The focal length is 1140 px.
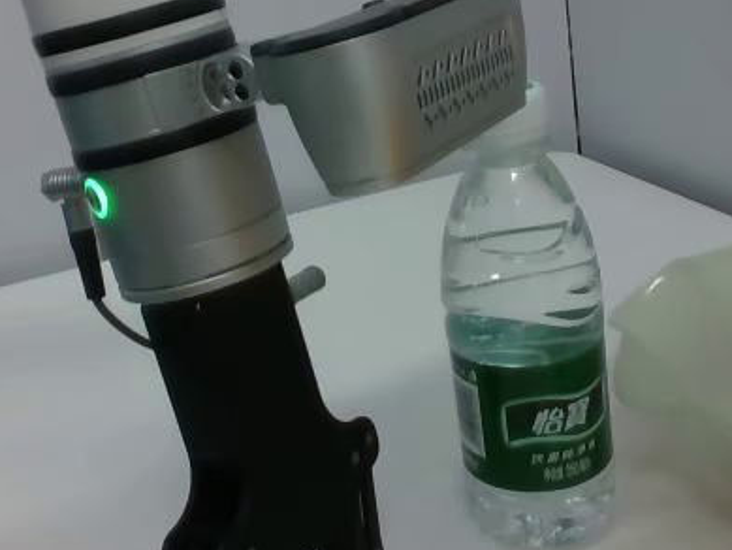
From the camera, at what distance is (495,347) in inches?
16.55

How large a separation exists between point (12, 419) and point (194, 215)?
13.73 inches

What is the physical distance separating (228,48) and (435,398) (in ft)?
0.981

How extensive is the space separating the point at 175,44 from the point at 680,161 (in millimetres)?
597

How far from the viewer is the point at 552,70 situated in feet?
3.086

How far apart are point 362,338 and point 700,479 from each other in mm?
228

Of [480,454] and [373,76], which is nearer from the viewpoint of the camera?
[373,76]

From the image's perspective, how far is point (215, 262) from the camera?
1.057ft

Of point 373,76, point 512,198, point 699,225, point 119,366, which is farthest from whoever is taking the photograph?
point 699,225

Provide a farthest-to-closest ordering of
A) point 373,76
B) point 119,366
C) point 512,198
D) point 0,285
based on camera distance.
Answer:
point 0,285, point 119,366, point 512,198, point 373,76

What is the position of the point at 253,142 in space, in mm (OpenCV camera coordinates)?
(-33, -39, 329)

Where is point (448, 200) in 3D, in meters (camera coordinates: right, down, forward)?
(0.063, -0.056, 0.863)

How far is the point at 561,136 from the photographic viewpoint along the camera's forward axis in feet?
3.170

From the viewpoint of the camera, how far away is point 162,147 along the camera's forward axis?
0.312 meters

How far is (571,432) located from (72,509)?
9.35 inches

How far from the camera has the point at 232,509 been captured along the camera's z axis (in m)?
0.336

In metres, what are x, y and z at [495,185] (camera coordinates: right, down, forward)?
(0.047, -0.032, 0.411)

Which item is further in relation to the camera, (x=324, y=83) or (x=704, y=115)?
(x=704, y=115)

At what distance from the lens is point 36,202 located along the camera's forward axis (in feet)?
2.722

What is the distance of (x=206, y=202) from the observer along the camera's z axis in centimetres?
31.9

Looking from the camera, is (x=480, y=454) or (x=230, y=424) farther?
(x=480, y=454)

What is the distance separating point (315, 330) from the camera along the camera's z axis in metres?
0.676

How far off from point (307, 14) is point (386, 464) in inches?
17.22
